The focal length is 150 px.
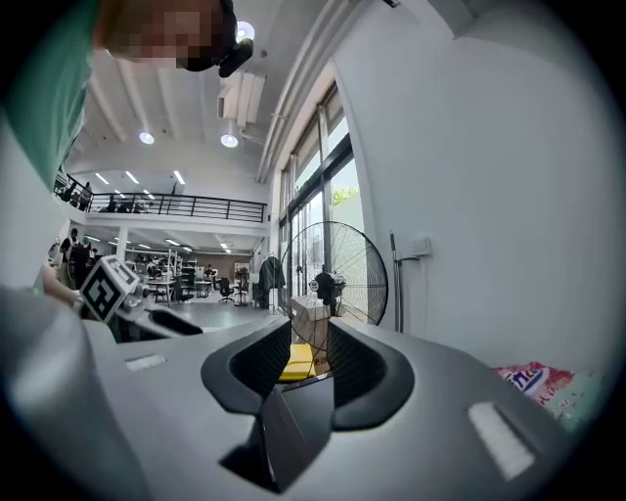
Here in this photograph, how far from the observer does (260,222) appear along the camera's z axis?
5067mm

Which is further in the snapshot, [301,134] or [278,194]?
[278,194]

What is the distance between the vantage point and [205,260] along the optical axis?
558.2 centimetres

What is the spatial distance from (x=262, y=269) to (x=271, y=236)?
3.988 ft

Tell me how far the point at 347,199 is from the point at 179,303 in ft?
18.495

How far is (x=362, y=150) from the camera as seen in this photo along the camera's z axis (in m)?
1.025

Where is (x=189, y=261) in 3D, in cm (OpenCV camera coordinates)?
(-522.6, 68.1, 532.7)

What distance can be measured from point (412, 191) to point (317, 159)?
2.416 meters

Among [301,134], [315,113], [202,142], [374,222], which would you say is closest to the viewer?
[374,222]

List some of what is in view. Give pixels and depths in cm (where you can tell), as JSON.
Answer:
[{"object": "large black pedestal fan", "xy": [337, 279]}, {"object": "yellow bin", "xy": [293, 360], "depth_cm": 81.0}]

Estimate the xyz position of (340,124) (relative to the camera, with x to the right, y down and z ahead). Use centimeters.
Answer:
(48.0, -191.1, 192.2)

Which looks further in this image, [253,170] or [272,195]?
[253,170]

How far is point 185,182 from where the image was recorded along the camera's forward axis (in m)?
4.207

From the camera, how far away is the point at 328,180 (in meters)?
2.104

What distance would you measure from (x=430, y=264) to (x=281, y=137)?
15.312 feet

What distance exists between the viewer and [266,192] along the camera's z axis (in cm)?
541.0

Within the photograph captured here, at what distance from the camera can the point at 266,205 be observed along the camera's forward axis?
5287mm

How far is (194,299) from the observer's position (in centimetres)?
435.9
